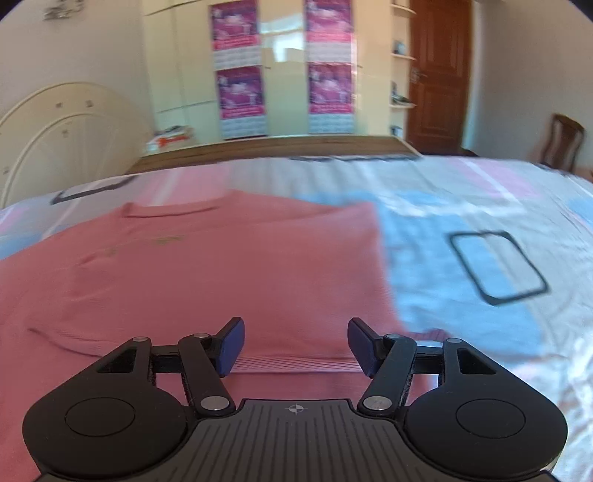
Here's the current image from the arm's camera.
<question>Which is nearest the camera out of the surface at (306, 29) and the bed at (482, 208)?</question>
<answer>The bed at (482, 208).</answer>
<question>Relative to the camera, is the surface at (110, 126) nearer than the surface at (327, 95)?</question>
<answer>Yes.</answer>
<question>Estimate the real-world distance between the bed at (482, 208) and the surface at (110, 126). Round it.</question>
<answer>194 cm.</answer>
